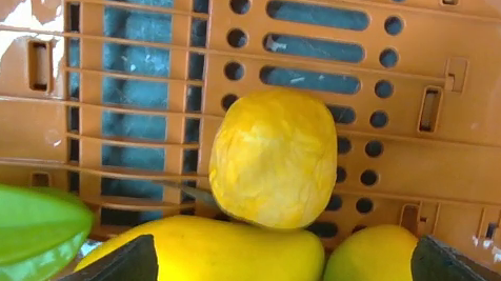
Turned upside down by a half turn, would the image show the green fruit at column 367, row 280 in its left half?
yes
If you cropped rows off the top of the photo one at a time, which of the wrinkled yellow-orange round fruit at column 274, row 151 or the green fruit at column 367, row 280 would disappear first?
the wrinkled yellow-orange round fruit
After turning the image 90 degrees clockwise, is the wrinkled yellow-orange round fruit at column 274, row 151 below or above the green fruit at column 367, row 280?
above
